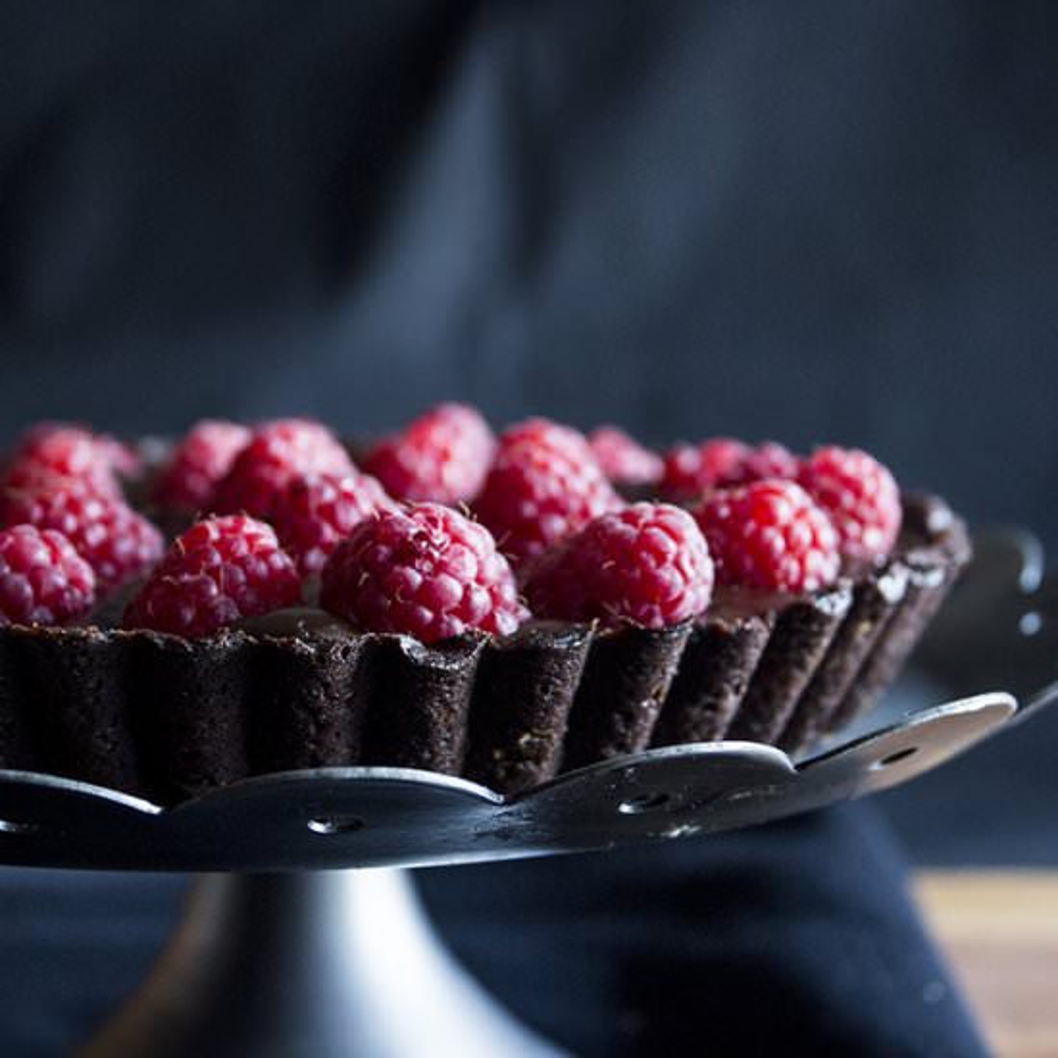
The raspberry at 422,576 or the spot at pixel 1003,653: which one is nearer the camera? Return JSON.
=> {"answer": "raspberry at 422,576"}
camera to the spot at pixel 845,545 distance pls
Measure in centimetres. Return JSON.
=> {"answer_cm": 38.5}
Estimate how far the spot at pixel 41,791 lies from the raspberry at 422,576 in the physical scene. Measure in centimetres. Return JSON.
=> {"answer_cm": 5.2}
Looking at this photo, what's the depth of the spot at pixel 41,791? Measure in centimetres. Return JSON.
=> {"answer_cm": 31.0}
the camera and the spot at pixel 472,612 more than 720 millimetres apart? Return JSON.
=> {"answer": false}
